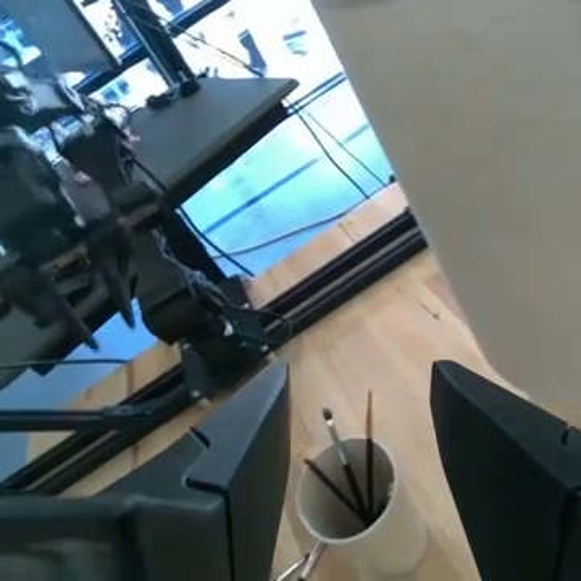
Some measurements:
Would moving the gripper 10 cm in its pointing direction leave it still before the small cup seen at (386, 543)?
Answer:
yes
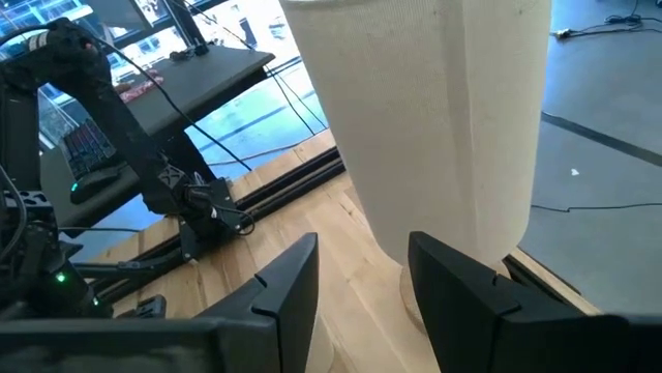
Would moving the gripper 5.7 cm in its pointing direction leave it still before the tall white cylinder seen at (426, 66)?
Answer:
yes
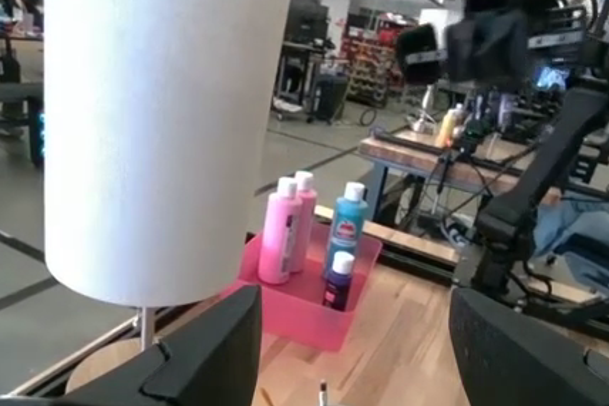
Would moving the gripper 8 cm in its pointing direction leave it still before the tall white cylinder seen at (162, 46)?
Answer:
yes
